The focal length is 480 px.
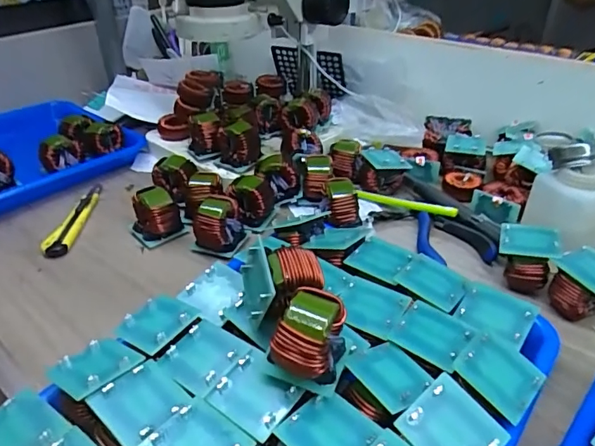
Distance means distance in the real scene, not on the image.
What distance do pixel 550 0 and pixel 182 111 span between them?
1.93m

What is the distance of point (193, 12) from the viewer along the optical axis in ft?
1.80

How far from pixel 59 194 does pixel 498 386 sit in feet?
1.69

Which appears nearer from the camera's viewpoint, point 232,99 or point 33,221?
point 33,221

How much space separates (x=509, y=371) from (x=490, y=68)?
1.516ft

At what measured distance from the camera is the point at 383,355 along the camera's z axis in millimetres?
312

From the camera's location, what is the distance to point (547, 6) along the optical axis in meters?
1.99

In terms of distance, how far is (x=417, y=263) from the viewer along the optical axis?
38.1 centimetres

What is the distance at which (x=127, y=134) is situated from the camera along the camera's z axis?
2.183 feet

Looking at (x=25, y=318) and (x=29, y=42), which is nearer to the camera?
(x=25, y=318)

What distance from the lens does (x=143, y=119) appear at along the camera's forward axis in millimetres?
676

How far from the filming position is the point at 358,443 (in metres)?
0.26

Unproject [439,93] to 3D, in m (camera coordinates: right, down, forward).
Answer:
(0.204, -0.186, 0.693)

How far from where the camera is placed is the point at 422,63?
68.0 cm

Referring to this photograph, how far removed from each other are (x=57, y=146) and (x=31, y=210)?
0.300 ft

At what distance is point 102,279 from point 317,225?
0.687ft

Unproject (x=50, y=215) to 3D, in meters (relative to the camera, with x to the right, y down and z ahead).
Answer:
(-0.284, -0.009, 0.554)

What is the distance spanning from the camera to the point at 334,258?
39.8 cm

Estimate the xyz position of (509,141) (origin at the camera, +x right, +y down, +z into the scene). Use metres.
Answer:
(0.253, -0.097, 0.575)

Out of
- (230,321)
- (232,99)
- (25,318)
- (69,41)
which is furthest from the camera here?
(69,41)

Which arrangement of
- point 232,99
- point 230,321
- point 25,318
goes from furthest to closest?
point 232,99, point 25,318, point 230,321

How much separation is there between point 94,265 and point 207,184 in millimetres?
140

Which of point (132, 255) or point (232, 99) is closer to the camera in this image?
point (132, 255)
